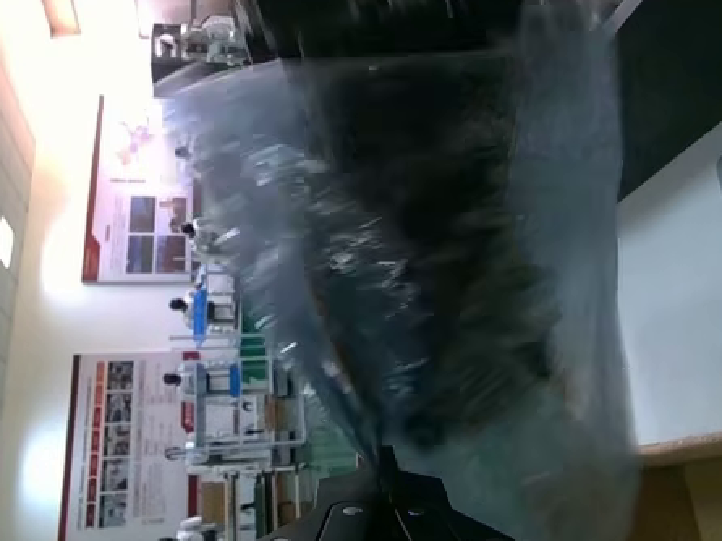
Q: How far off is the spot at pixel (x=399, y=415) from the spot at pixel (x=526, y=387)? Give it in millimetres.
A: About 38 millimetres.
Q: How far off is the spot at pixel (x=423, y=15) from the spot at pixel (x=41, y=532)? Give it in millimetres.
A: About 7017 millimetres.
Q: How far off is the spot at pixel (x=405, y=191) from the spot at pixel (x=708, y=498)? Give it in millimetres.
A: About 453 millimetres.
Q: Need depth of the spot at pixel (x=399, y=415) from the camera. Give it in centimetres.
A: Approximately 17 centimetres.
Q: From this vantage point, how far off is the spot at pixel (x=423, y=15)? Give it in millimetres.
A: It's 183 millimetres away.
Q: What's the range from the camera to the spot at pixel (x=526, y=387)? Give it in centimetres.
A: Maybe 18 centimetres.
